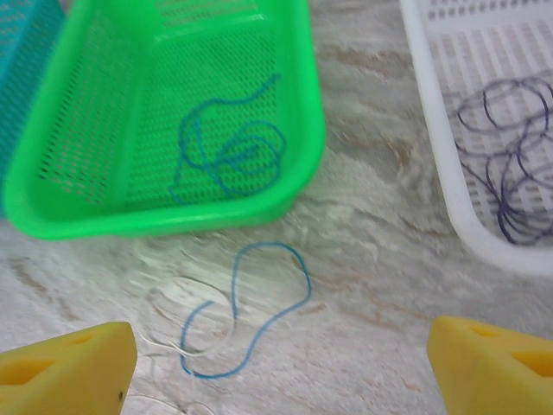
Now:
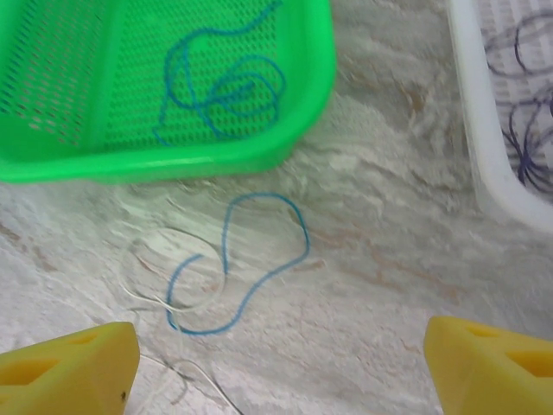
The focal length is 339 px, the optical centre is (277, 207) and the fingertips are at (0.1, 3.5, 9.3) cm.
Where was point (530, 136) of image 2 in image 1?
[505, 183]
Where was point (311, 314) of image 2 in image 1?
[316, 356]
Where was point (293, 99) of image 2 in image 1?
[292, 158]
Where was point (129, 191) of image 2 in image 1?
[146, 244]
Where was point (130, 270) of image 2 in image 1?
[147, 317]
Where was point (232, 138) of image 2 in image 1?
[240, 195]
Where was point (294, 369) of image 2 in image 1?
[301, 410]
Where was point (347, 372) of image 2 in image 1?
[352, 412]
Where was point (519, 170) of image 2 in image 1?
[498, 214]
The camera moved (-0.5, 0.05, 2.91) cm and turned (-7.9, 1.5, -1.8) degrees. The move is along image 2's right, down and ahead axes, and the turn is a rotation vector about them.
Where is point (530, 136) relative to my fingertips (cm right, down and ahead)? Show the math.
Same point in image 1: (505, 183)
Lens distortion: small
Without the rotation = (505, 183) rotated by (7.9, -1.5, 1.8) degrees = (498, 143)
Shift in x = 498 − 530 = -32 px
Pixels from centre = 498 − 277 = 221 px
Depth = (focal length × move right − pixels from centre × move ahead) ÷ shift = (339 × (-0.5) − 221 × 2.91) ÷ (-32) = (-169.5 − 643.11) ÷ (-32) = -812.61 ÷ (-32) = 25.4 cm
Right of the camera ≈ 19.2 cm
Down from the camera ≈ -5.5 cm
From the fingertips = (right, down, depth) − fingertips = (19.2, -5.5, 25.4) − (0.1, 3.5, 9.3) = (19.1, -9.0, 16.1) cm
Would closing now pinch that exact spot? no
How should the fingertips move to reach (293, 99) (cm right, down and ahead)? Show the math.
Same point in image 1: (292, 158)
Lens distortion: small
Without the rotation = (292, 158) rotated by (7.9, -1.5, 1.8) degrees = (286, 109)
Shift in y = 109 − 99 = 10 px
Pixels from centre = 109 − 207 = -98 px
Depth = (focal length × move down − pixels from centre × move ahead) ÷ shift = (339 × 0.05 − (-98) × 2.91) ÷ 10 = (16.95 − (-285.18)) ÷ 10 = 302.13 ÷ 10 = 30.2 cm
Right of the camera = (x − centre x) × depth ÷ focal length = (293 − 277) × 30.2 ÷ 339 = 1.4 cm
Down from the camera = (y − centre y) × depth ÷ focal length = (99 − 207) × 30.2 ÷ 339 = -9.6 cm
From the fingertips = (right, down, depth) − fingertips = (1.4, -9.6, 30.2) − (0.1, 3.5, 9.3) = (1.3, -13.1, 20.9) cm
Would closing now pinch that exact spot? no
